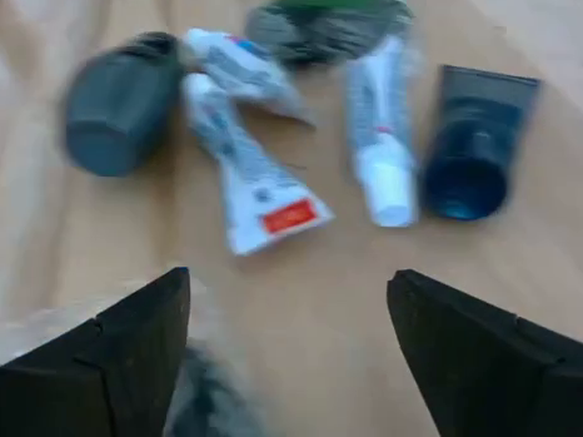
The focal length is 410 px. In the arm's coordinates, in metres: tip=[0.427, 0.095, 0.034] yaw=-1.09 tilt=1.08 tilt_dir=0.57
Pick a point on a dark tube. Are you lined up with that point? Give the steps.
Dark tube: at (472, 144)
Going straight down, the gripper lands at: (296, 335)
Offset right in the image ≈ 0.068 m
Offset up in the image ≈ 0.055 m
Image right, in the arm's axes = (cos(yaw), sin(yaw)) = (cos(-1.09), sin(-1.09)) = (0.462, -0.887)
Image up, in the arm's axes = (-sin(yaw), cos(yaw)) = (0.887, 0.462)
Move = offset right × image right + offset up × image up = 0.068 × (0.462, -0.887) + 0.055 × (0.887, 0.462) = (0.080, -0.035) m
New position = tip + move = (0.427, 0.095) + (0.080, -0.035) = (0.507, 0.060) m
Distance to move = √(0.080² + (-0.035)²) = 0.087 m
Lined up (within 0.02 m)? 0.087 ≥ 0.02, so no
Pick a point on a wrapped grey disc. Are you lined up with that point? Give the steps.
Wrapped grey disc: at (328, 23)
Going straight down, the gripper lands at: (296, 335)
Offset right in the image ≈ 0.034 m
Offset up in the image ≈ 0.185 m
Image right, in the arm's axes = (cos(yaw), sin(yaw)) = (cos(-1.09), sin(-1.09)) = (0.462, -0.887)
Image up, in the arm's axes = (-sin(yaw), cos(yaw)) = (0.887, 0.462)
Move = offset right × image right + offset up × image up = 0.034 × (0.462, -0.887) + 0.185 × (0.887, 0.462) = (0.180, 0.055) m
New position = tip + move = (0.427, 0.095) + (0.180, 0.055) = (0.607, 0.150) m
Distance to move = √(0.180² + 0.055²) = 0.188 m
Lined up (within 0.02 m)? 0.188 ≥ 0.02, so no
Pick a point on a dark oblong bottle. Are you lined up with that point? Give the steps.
Dark oblong bottle: at (123, 102)
Going straight down, the gripper lands at: (296, 335)
Offset right in the image ≈ -0.060 m
Offset up in the image ≈ 0.083 m
Image right, in the arm's axes = (cos(yaw), sin(yaw)) = (cos(-1.09), sin(-1.09)) = (0.462, -0.887)
Image up, in the arm's axes = (-sin(yaw), cos(yaw)) = (0.887, 0.462)
Move = offset right × image right + offset up × image up = -0.060 × (0.462, -0.887) + 0.083 × (0.887, 0.462) = (0.046, 0.092) m
New position = tip + move = (0.427, 0.095) + (0.046, 0.092) = (0.473, 0.187) m
Distance to move = √(0.046² + 0.092²) = 0.103 m
Lined up (within 0.02 m)? 0.103 ≥ 0.02, so no
